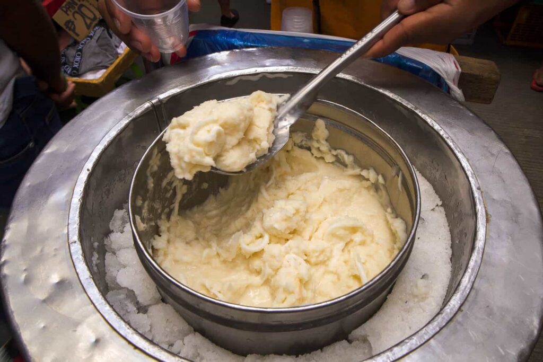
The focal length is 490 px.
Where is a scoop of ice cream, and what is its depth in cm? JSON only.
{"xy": [221, 134], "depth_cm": 46.2}
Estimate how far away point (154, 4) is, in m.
0.591
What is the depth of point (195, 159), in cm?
45.7
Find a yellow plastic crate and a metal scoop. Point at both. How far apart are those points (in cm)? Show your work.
Yellow plastic crate: at (105, 77), depth ~ 100.8 cm
Metal scoop: at (313, 90), depth ~ 51.8 cm
Gap in the image plane ~ 40.2 cm
Depth gap = 100.8 - 51.8 = 49.0 cm
Straight-line distance = sqrt(gap in the image plane**2 + depth gap**2) = sqrt(40.2**2 + 49.0**2) = 63.4 cm
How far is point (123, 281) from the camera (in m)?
0.493
